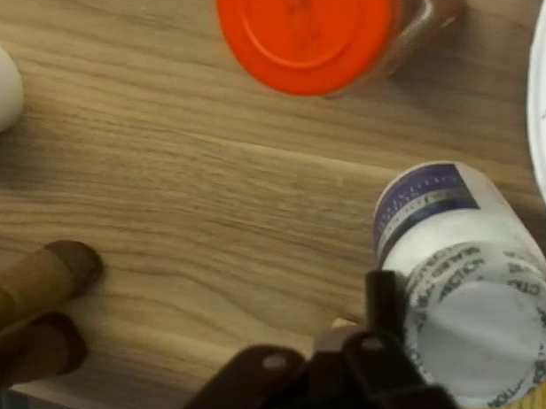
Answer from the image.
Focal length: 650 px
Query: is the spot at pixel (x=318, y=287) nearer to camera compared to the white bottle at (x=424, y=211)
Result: nope
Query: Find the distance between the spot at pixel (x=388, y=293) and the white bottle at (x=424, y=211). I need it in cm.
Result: about 3.6 cm
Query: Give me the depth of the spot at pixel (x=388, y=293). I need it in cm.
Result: about 14.7 cm
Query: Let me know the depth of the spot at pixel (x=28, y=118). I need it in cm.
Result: about 33.2 cm
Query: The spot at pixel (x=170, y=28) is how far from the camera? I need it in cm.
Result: about 28.8 cm
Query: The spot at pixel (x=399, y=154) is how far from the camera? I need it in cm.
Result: about 26.5 cm
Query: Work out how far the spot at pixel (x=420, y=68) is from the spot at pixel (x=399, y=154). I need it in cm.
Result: about 3.6 cm
